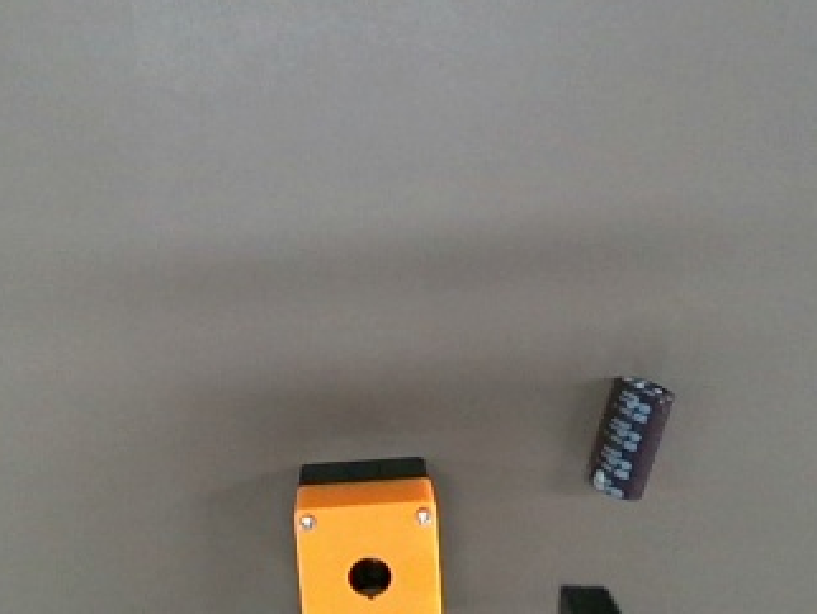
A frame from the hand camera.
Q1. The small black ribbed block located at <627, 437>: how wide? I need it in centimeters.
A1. 3.3 cm

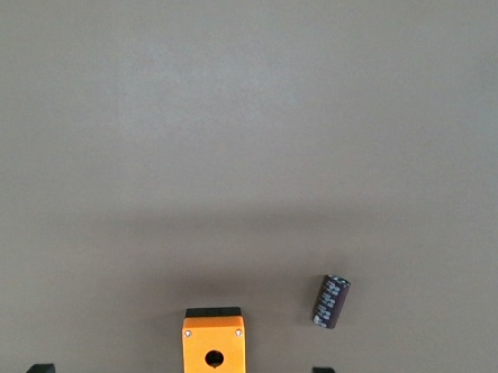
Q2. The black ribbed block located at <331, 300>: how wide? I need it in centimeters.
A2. 3.2 cm

